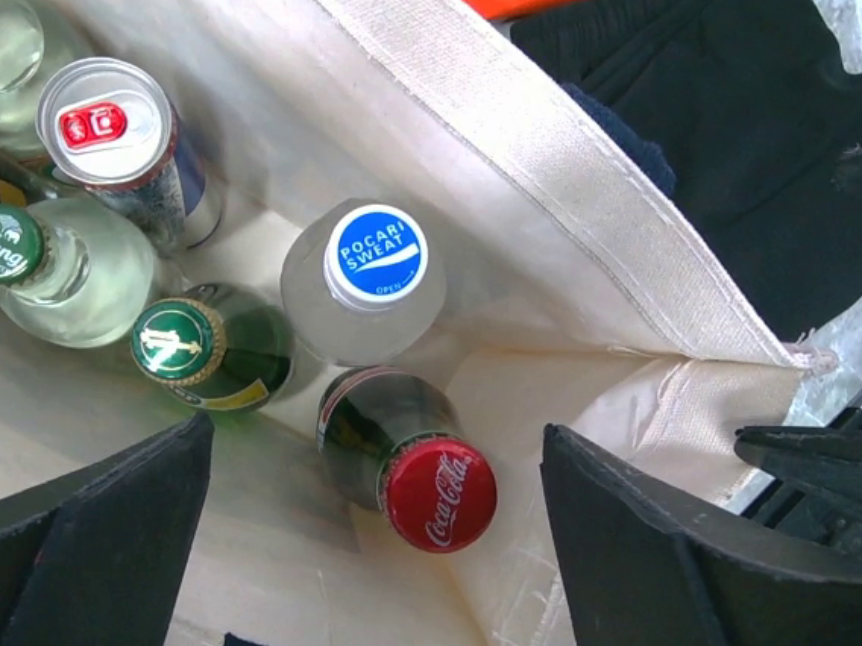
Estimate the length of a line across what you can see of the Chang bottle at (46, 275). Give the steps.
Physical span ≈ 5.9 cm
Opposite edges: (6, 311), (118, 215)
Span in the image = √((118 - 6)² + (311 - 215)²) = 148 px
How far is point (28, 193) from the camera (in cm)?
29.1
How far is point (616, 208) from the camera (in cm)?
14.6
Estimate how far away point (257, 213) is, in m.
0.368
